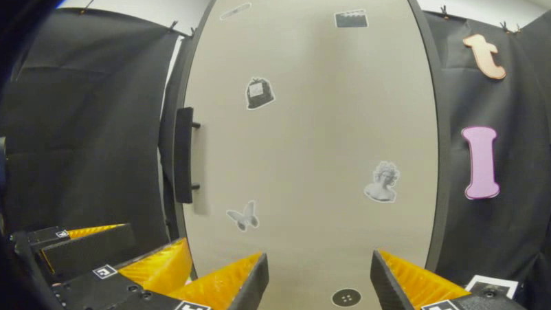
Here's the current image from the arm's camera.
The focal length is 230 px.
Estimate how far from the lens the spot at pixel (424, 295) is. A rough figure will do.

0.07 meters.

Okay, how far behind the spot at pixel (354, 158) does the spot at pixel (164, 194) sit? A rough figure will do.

0.92 meters.

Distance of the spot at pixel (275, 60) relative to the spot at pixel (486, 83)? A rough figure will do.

1.03 meters.

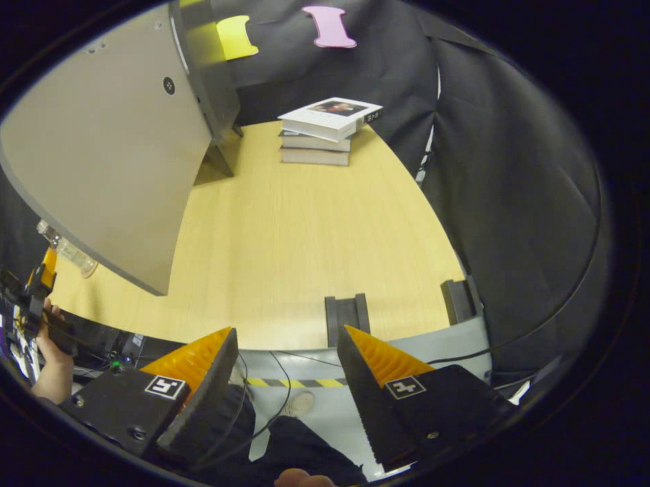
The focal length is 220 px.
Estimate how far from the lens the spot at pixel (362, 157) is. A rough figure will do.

0.48 meters.

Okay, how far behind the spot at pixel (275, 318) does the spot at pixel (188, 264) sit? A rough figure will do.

0.05 meters.

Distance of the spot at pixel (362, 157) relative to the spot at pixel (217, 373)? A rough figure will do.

0.52 meters.

